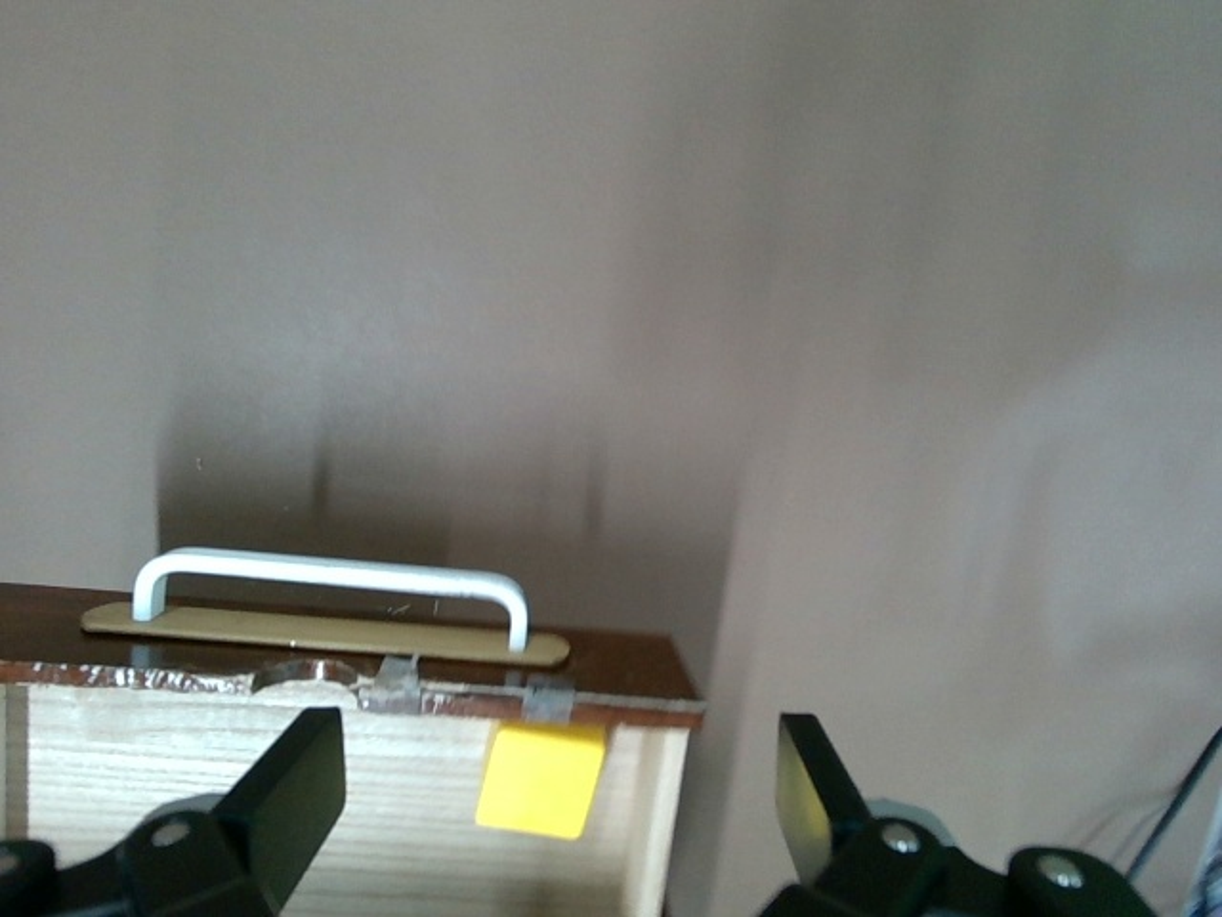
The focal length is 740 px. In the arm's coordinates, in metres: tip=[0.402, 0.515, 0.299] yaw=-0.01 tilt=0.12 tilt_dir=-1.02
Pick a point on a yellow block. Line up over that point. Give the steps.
Yellow block: at (541, 780)
Where the gripper would land: (561, 452)
Offset right in the image: about -0.013 m
Offset up in the image: about -0.116 m
Image right, in the arm's axes = (cos(yaw), sin(yaw)) = (cos(-0.01), sin(-0.01)) = (1.000, -0.010)
Image up, in the arm's axes = (-sin(yaw), cos(yaw)) = (0.010, 1.000)
Move = offset right * image right + offset up * image up = -0.013 * (1.000, -0.010) + (-0.116) * (0.010, 1.000) = (-0.014, -0.116) m
Goal = tip + move = (0.402, 0.515) + (-0.014, -0.116) = (0.388, 0.399) m
Length of the move = sqrt((-0.014)^2 + (-0.116)^2) = 0.117 m
Lined up before the move (within 0.02 m)? 0.117 >= 0.02, so no
